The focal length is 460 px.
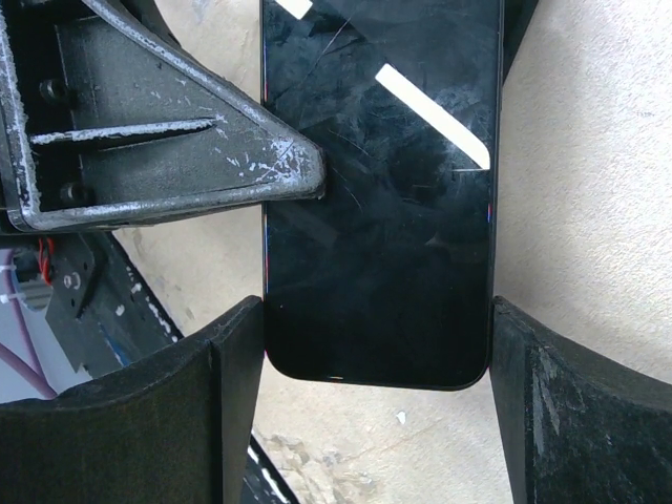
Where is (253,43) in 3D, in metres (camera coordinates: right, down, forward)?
(-0.043, -0.110, 0.247)

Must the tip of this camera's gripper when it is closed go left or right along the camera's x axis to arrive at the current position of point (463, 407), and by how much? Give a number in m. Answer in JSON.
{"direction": "right", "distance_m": 0.041}

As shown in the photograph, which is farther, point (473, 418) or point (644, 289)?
point (473, 418)

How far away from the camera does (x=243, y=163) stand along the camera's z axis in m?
0.135

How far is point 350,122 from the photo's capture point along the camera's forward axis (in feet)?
0.441

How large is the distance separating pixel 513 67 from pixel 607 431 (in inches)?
5.53

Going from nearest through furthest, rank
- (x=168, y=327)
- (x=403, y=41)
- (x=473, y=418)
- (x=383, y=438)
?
(x=403, y=41) → (x=473, y=418) → (x=383, y=438) → (x=168, y=327)

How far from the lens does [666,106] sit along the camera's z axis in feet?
0.445

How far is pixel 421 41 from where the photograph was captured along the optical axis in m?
0.127

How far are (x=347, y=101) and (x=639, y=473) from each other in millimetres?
113

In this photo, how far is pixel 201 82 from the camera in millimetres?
134

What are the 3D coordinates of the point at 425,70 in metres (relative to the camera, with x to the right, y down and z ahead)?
(0.026, -0.051, 0.127)

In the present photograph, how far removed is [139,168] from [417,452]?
165 millimetres

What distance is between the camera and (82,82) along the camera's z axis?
14.3 cm

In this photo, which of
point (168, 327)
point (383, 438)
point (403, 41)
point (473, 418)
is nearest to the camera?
point (403, 41)

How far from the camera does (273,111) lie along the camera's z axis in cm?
14.1

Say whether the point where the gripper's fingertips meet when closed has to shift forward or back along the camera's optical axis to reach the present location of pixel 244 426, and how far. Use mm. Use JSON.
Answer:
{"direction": "back", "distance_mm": 26}

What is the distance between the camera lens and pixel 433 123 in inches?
5.02

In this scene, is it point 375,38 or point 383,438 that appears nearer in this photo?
point 375,38

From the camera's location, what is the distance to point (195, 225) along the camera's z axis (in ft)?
0.962

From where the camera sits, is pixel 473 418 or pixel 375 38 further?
pixel 473 418

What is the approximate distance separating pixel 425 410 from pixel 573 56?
0.507ft

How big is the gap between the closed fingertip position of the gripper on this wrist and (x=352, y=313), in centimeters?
1.6

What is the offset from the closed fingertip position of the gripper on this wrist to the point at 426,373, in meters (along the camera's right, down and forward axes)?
(0.013, 0.018, -0.018)

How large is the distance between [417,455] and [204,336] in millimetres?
141

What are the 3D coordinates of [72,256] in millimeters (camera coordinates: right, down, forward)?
(-204, 4, 377)

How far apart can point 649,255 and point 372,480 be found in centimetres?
16.5
